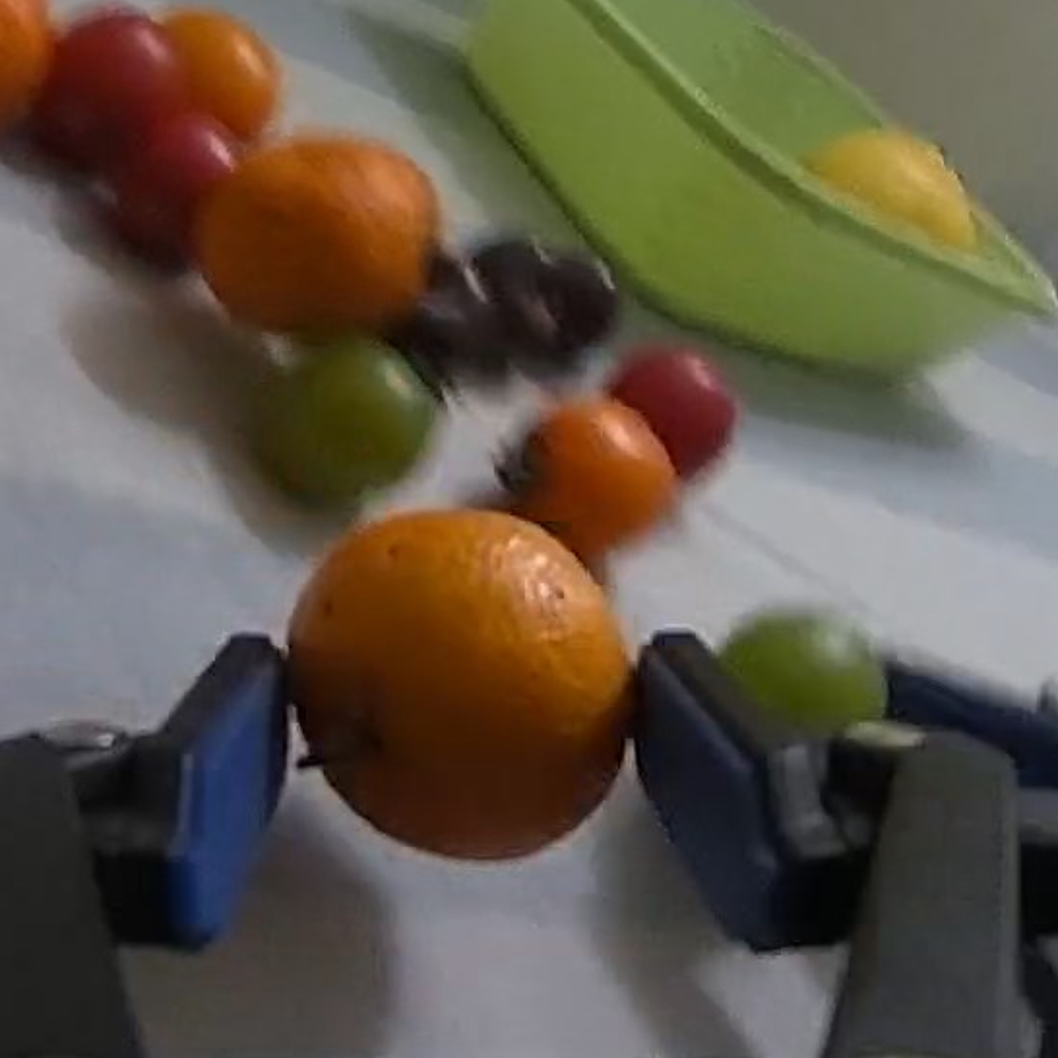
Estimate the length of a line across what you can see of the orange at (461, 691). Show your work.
Real size ~ 3.9 cm
Edge pixels: (461, 508), (461, 859)
Apparent size = 859 - 508 = 351 px
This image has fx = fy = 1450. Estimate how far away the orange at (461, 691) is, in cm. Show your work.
Distance = focal length * real size / apparent size = 1450 * 3.9 / 351 = 16.1 cm
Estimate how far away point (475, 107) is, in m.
0.425
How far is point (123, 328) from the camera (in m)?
0.233
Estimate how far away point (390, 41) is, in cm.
43.2
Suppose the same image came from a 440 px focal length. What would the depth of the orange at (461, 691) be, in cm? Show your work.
Distance = focal length * real size / apparent size = 440 * 3.9 / 351 = 4.9 cm
